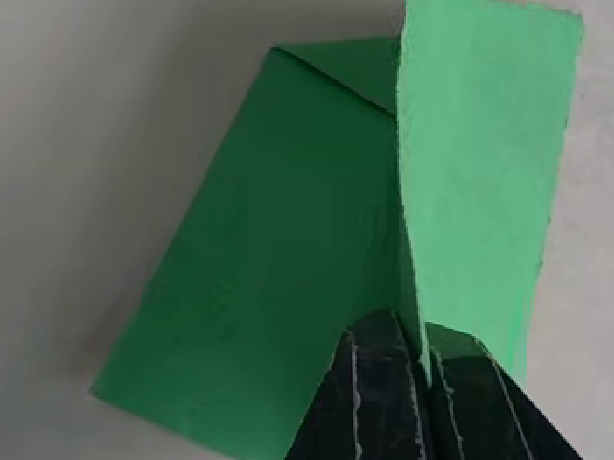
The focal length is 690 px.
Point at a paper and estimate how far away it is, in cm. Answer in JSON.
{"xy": [286, 250], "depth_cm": 12.5}
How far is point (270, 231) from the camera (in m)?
0.125
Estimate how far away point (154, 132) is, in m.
0.124
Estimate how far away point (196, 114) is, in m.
0.129
